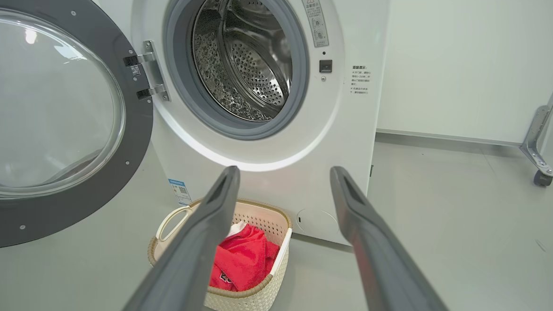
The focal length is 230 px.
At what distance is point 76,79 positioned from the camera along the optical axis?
1.375ft

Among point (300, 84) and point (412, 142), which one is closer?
point (300, 84)

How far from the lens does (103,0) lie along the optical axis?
1.615 feet

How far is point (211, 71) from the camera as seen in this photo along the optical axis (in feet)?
2.695

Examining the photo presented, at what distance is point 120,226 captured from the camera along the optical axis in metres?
0.759

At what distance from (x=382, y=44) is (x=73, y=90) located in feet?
1.785

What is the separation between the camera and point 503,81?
0.803 m

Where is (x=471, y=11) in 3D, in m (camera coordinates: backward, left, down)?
(-0.753, -0.647, -0.482)

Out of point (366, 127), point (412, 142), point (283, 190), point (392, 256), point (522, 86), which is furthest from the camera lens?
point (412, 142)

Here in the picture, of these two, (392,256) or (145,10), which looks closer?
(392,256)

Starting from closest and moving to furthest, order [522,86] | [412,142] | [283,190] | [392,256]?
[392,256]
[283,190]
[522,86]
[412,142]

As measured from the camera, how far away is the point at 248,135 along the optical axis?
0.548m

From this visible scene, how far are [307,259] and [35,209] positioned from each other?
1.916 ft

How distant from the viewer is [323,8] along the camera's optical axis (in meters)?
0.379

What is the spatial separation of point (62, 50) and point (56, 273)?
2.026 feet

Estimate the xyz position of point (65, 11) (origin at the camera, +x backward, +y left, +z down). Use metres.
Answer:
(-0.391, 0.368, -0.253)

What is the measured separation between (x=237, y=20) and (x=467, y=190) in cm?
100.3

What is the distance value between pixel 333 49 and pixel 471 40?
2.402ft

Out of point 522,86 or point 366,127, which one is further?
point 522,86

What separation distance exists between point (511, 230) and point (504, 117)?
47.6 centimetres

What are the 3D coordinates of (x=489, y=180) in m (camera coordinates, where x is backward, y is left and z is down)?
(-0.805, -0.777, 0.089)

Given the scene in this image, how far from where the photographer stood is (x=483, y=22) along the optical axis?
0.754 metres

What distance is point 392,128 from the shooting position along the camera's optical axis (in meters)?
1.031
